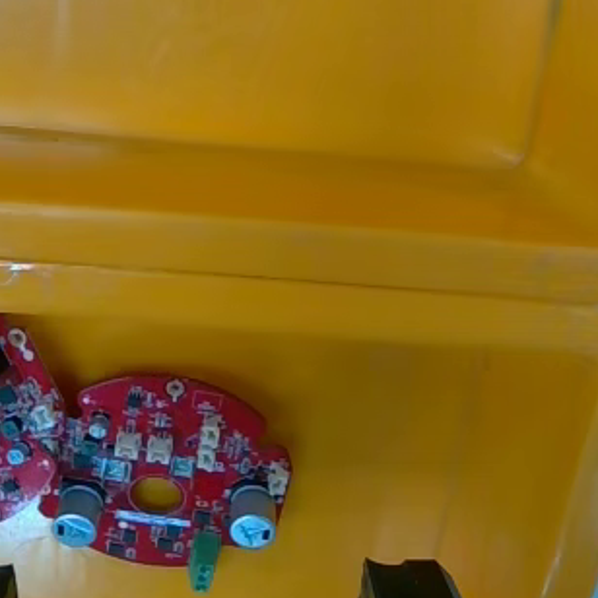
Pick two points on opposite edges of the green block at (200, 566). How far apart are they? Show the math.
Physical span ≈ 2.3 cm
Endpoints: (195, 588), (210, 530)
Span in the image = √((210 - 195)² + (588 - 530)²) = 60 px
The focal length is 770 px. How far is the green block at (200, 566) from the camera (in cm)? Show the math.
Depth = focal length · physical span / span in the image = 770 · 2.3 / 60 = 29.5 cm
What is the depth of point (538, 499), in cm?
23.6
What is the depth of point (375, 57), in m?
0.241
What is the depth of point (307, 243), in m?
0.191
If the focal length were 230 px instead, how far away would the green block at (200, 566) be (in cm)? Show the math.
Depth = focal length · physical span / span in the image = 230 · 2.3 / 60 = 8.8 cm
